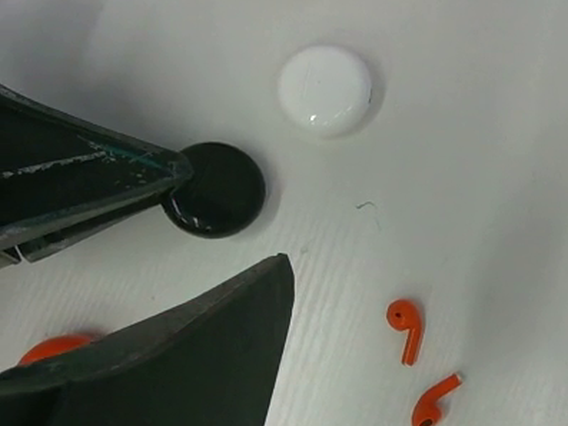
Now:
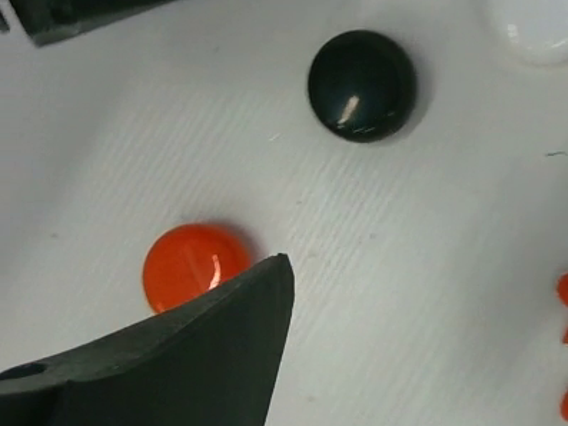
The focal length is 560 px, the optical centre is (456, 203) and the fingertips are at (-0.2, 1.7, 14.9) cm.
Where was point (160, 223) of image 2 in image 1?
[26, 344]
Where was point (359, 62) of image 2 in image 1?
[210, 167]
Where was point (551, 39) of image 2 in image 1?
[337, 112]
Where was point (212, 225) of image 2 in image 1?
[75, 334]
